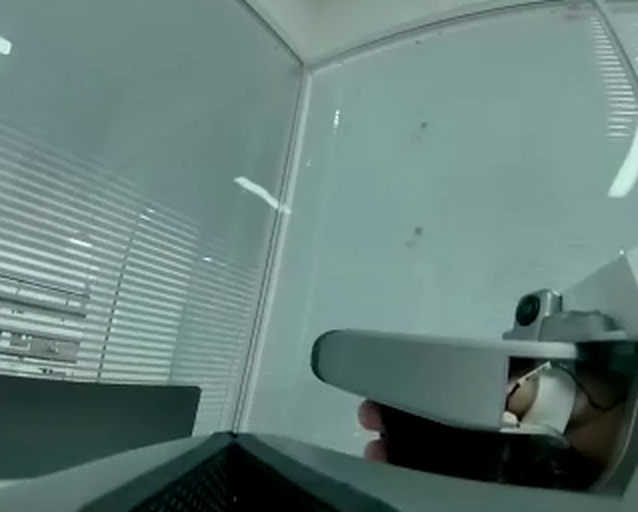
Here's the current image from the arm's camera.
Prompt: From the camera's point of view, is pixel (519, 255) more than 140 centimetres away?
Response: No

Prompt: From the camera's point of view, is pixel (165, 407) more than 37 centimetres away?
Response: Yes

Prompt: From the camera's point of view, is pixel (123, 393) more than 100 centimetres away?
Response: No

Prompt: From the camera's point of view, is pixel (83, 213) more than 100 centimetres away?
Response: No

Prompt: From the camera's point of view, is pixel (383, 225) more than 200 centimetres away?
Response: No

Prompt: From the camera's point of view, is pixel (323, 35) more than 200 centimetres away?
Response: No

